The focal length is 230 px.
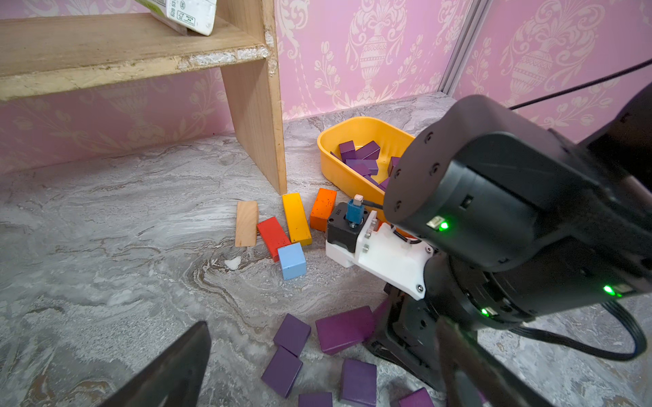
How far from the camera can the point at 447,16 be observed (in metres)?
0.628

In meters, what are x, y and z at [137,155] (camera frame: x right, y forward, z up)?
(-0.367, 0.449, 0.081)

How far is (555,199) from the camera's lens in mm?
89

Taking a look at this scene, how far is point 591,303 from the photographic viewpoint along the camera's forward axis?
0.343 feet

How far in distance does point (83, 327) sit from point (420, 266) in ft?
1.166

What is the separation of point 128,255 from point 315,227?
25.7 cm

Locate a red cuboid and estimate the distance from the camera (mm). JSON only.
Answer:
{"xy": [273, 235], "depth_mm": 325}

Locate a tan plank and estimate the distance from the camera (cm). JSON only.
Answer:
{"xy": [247, 224], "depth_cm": 33.7}

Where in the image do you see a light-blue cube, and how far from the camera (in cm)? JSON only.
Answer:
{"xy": [292, 260], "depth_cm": 28.5}

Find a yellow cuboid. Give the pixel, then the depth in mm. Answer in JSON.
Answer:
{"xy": [296, 218], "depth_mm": 347}

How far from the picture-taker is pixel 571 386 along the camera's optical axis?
23.9 cm

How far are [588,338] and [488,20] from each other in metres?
0.743

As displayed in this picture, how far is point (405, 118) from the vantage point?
61.4 centimetres

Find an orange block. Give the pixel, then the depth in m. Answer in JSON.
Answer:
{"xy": [322, 209], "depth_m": 0.344}

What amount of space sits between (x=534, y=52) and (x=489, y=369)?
0.804 metres

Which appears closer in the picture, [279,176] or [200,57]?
[200,57]

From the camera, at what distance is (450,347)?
84mm

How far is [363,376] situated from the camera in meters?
0.211

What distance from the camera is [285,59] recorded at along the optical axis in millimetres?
511

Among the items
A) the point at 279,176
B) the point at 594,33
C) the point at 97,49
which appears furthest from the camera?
the point at 594,33

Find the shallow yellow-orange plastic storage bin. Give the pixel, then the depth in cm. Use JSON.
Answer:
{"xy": [339, 169], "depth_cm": 37.3}

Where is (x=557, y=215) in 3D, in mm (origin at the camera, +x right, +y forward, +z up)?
(94, 92, -6)

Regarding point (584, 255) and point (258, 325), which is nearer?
point (584, 255)
